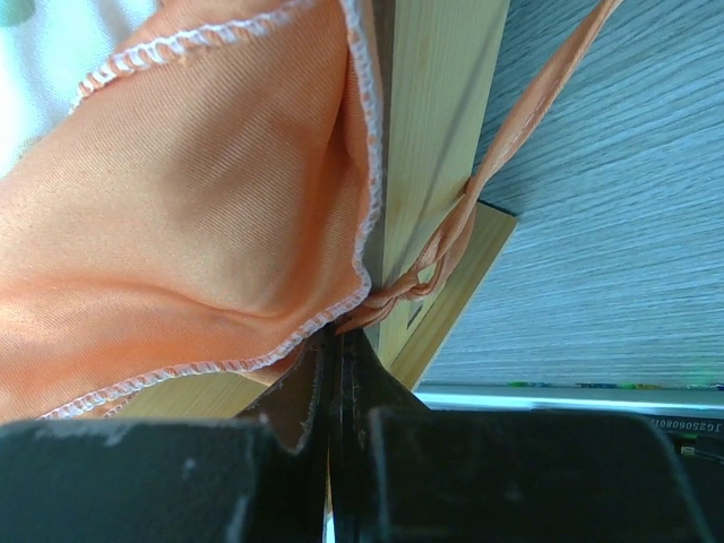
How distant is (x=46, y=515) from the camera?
29 mm

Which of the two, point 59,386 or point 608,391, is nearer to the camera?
point 59,386

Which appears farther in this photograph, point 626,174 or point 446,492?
point 626,174

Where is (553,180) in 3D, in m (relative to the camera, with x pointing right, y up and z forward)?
(0.076, 0.036, 0.196)

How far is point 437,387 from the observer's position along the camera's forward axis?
0.396m

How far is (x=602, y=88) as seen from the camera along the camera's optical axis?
0.162m

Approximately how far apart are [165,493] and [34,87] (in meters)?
0.064

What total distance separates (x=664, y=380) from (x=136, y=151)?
10.52 inches

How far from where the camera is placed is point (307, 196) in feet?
0.258

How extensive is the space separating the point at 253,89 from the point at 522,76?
138 millimetres

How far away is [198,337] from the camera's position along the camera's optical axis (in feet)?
0.291

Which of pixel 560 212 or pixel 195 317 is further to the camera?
pixel 560 212

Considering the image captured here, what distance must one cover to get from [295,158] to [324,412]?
0.041m

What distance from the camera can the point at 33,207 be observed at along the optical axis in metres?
0.070

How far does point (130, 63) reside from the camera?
0.197 feet

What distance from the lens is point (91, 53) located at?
64mm

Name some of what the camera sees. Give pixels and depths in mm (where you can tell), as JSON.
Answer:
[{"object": "orange ruffle", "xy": [164, 226], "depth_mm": 71}, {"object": "knotted orange tie", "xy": [413, 272]}]

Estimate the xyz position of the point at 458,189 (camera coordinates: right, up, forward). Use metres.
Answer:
(0.028, 0.023, 0.141)
